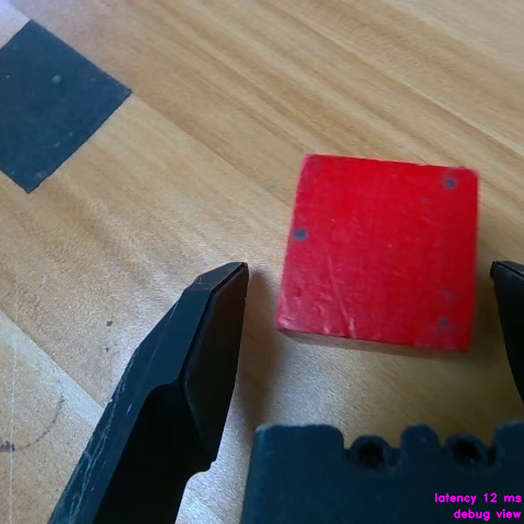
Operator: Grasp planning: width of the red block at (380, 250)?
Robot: 45 mm.
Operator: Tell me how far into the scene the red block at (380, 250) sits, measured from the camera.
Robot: 102 mm.
